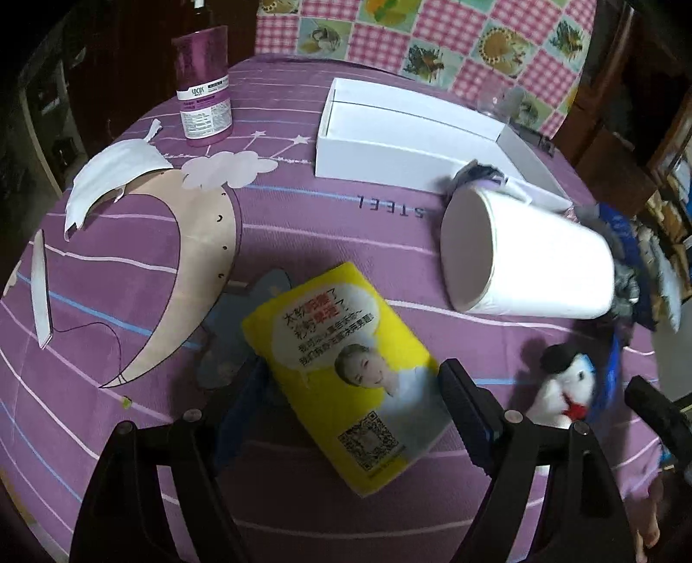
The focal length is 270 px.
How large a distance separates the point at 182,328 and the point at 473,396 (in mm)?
147

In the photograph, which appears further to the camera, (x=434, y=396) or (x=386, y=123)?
(x=386, y=123)

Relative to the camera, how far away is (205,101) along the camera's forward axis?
0.177 metres

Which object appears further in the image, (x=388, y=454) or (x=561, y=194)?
(x=561, y=194)

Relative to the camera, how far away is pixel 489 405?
7.7cm

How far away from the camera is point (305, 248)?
165 mm

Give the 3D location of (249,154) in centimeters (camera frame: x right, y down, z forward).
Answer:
(-9.7, -12.8, 21.4)

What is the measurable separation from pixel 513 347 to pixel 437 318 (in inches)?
2.39

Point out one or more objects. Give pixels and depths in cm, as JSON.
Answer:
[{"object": "single yellow tissue pack", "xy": [346, 368], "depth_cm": 10.7}]

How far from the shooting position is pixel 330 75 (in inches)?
15.41

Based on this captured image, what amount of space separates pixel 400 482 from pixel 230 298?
0.442 feet

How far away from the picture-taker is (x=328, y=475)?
4.03 inches

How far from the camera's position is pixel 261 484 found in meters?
0.095

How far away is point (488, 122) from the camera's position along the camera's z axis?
29.7cm

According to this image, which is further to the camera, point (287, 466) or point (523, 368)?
point (523, 368)

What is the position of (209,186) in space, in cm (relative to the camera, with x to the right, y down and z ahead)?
(-11.7, -8.5, 18.4)

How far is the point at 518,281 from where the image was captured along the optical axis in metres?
0.121

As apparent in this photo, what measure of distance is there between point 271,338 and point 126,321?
106 mm
